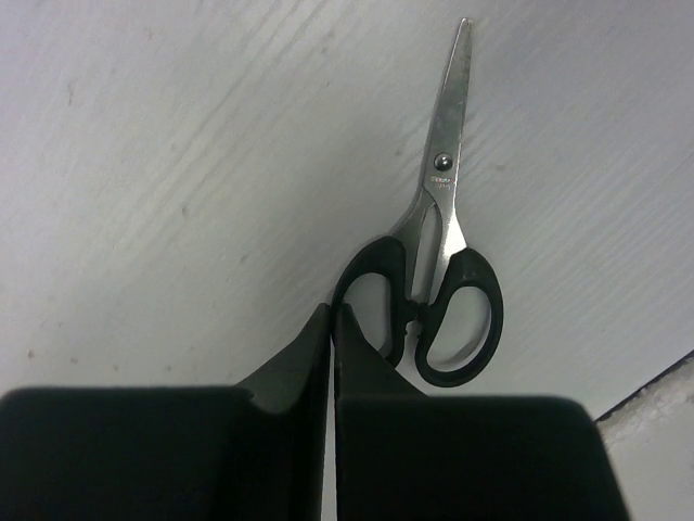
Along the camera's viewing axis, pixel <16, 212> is 13.8 cm out.
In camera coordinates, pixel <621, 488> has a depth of 17.6 cm.
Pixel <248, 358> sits 15.8 cm from the camera.
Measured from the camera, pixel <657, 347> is 15.4 cm away.
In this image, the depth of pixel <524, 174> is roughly 13.1 cm.
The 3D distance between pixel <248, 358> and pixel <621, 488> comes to 16.4 cm.
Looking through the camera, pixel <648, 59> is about 11.9 cm away.
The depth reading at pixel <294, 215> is 13.7 cm.
